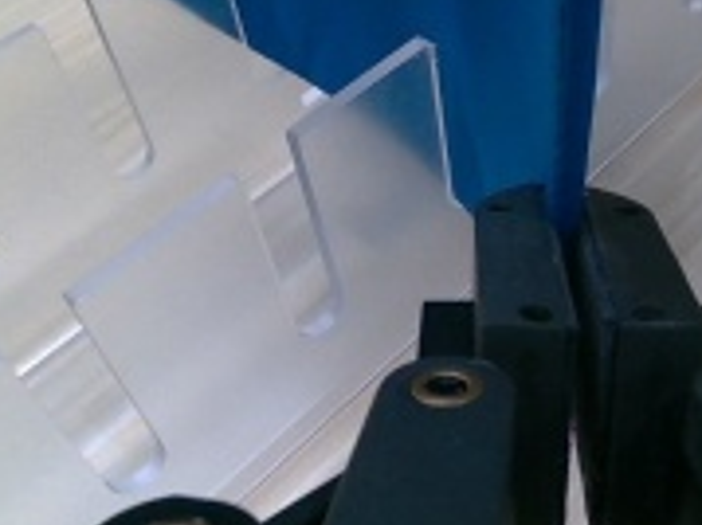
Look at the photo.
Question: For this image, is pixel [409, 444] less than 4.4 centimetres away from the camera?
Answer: No.

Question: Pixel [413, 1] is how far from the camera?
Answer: About 15.3 centimetres.

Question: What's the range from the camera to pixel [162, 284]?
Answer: About 12.9 centimetres.

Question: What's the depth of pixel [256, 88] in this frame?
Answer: About 21.3 centimetres.

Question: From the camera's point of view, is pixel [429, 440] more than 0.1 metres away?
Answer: No.

